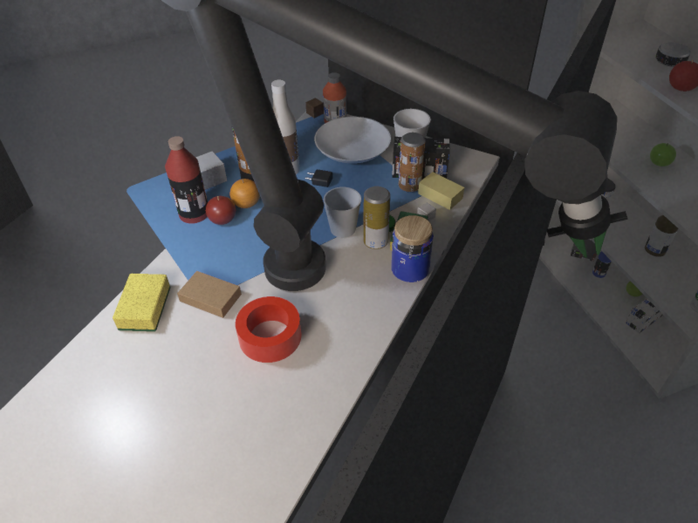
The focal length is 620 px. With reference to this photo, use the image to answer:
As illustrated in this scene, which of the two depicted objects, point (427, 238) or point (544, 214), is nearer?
point (427, 238)

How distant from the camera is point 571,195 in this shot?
30.24 inches

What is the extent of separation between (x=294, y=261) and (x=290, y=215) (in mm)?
127

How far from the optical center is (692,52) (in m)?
1.806

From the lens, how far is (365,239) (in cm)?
129.6

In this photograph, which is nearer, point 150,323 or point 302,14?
point 302,14

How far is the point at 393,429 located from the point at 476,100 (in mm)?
424

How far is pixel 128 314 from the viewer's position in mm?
1141

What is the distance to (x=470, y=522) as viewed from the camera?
5.703 ft

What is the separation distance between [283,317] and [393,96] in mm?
811

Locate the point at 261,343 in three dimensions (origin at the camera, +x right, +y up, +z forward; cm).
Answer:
(-15.3, -14.4, 107.8)

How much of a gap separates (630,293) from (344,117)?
133.8 centimetres

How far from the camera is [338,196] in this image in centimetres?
132.3

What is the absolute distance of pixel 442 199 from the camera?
1381 millimetres

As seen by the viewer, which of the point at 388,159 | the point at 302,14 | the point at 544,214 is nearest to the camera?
the point at 302,14

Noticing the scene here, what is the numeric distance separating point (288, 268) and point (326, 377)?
0.796 ft

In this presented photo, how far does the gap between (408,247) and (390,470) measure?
59.5 centimetres

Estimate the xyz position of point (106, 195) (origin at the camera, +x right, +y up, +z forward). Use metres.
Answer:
(-1.081, 0.293, 2.753)

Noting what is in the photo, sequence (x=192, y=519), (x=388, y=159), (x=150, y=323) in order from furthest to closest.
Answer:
(x=388, y=159) > (x=150, y=323) > (x=192, y=519)

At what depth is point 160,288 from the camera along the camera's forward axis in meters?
1.185

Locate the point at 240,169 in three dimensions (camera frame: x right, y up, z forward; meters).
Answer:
(-0.252, 0.213, 1.434)

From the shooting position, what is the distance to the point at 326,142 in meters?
1.549

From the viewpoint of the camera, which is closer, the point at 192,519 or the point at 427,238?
the point at 192,519
